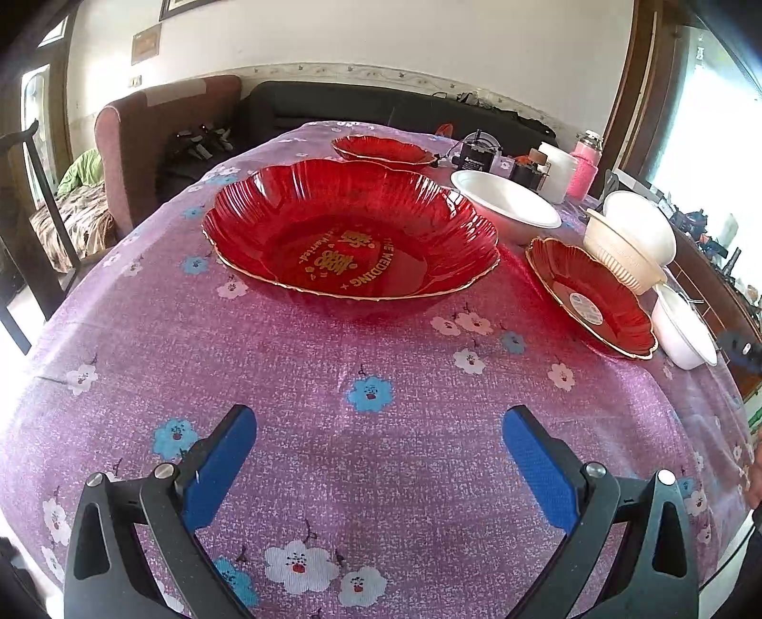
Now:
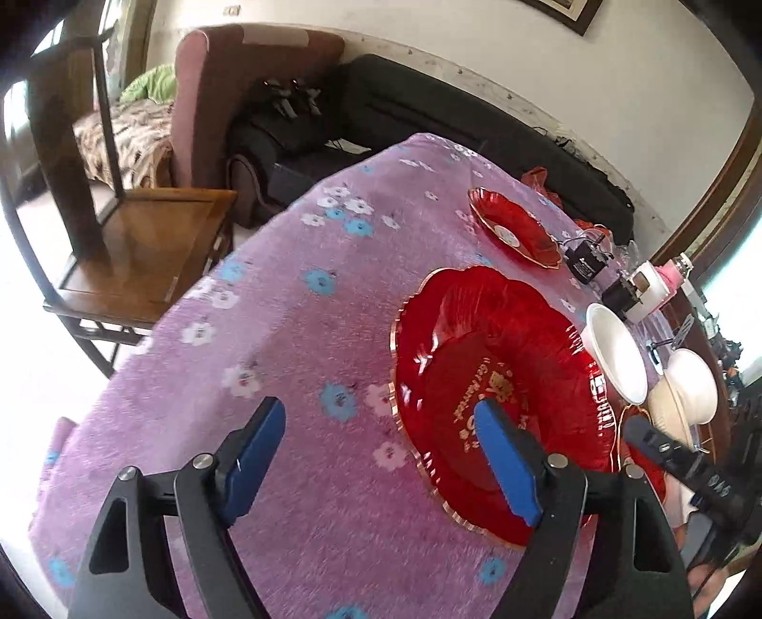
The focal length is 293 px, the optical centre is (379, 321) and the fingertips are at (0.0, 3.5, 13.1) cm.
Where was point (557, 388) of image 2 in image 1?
[419, 226]
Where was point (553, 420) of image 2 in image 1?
[423, 250]
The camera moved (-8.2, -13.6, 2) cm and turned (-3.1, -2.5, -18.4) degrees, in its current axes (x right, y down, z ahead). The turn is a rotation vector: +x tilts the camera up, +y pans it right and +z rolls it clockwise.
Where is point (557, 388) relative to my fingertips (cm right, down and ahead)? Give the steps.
Match in image 1: (419, 226)
Lens distortion: too large to triangulate
Depth ≈ 21.5 cm
Right of the camera ≈ 15.4 cm
Down from the camera ≈ 5.8 cm
From the fingertips = (right, down, depth) − fingertips = (15.4, 5.8, 21.5) − (0.0, 3.5, 13.1) = (15.4, 2.3, 8.4) cm
Between the fingers? no
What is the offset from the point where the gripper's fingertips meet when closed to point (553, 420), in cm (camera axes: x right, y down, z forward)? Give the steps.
Match in image 1: (423, 250)
Lens distortion: too large to triangulate
Depth ≈ 20.6 cm
Right of the camera ≈ 14.7 cm
Down from the camera ≈ 8.4 cm
From the fingertips = (right, down, depth) − fingertips = (14.7, 8.4, 20.6) − (0.0, 3.5, 13.1) = (14.7, 4.9, 7.5) cm
Between the fingers? no
